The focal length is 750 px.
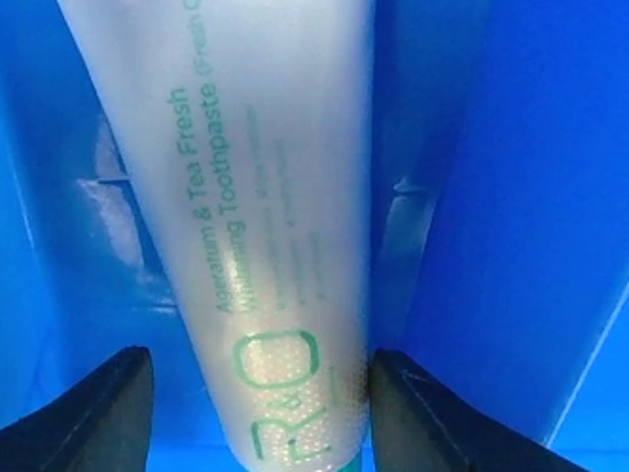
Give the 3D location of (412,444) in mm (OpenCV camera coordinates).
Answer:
(14, 30, 108)

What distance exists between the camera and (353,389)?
143 mm

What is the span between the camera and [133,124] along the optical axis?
0.296 feet

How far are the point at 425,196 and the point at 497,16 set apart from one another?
0.04 m

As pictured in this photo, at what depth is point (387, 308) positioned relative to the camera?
0.547ft

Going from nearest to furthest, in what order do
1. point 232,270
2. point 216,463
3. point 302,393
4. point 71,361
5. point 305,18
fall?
point 305,18, point 232,270, point 302,393, point 71,361, point 216,463

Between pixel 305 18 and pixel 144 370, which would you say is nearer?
pixel 305 18

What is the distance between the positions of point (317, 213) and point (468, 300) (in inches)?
1.94

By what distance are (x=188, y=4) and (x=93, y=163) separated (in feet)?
0.21

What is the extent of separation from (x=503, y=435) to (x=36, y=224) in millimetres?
99

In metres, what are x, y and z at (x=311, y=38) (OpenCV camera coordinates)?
(0.000, -0.022, 0.086)

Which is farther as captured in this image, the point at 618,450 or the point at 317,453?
the point at 618,450

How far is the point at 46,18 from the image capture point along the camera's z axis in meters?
0.12

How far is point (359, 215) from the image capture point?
111 mm

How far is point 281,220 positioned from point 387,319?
7.3 cm

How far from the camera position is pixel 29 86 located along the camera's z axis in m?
0.13

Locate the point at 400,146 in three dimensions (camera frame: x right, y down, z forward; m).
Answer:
(0.016, -0.016, 0.139)

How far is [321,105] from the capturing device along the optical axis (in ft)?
0.30

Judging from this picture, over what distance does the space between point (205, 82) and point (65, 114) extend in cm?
5.5

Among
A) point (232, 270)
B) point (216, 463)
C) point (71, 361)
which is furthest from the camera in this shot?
point (216, 463)

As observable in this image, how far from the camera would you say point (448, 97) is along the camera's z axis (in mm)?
133

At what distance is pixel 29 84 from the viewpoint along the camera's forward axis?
4.99 inches

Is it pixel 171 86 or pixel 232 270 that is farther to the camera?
pixel 232 270
